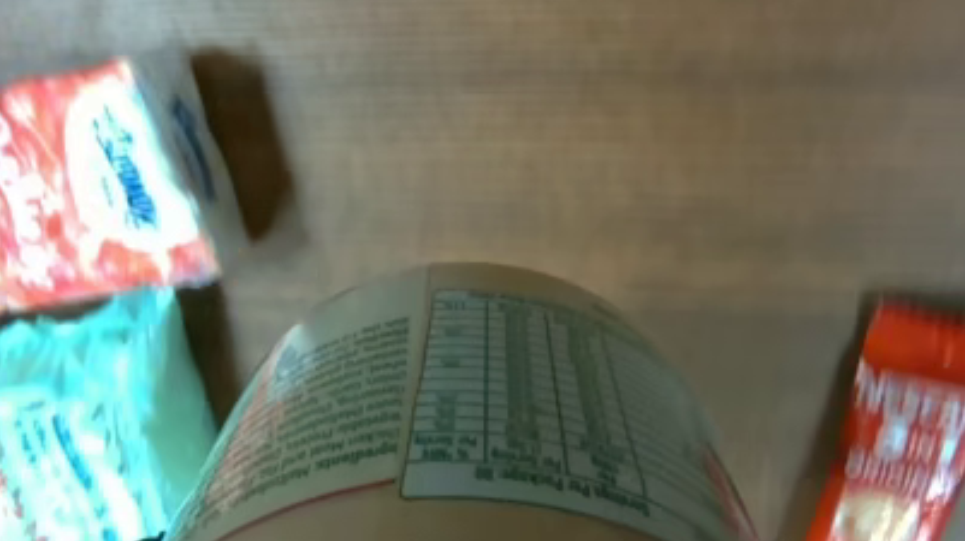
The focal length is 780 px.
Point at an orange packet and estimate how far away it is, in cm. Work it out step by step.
Pixel: (942, 369)
Opposite edges: (845, 419), (964, 481)
Apparent size = sqrt((964 - 845)**2 + (481 - 419)**2) = 134 px
Actual size ~ 3.1 cm
Distance = focal length * actual size / apparent size = 780 * 3.1 / 134 = 18.0 cm
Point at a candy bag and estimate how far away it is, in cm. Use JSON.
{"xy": [70, 405], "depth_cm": 20.4}
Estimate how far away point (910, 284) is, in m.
0.181
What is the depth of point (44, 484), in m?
0.210
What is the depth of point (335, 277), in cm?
20.7
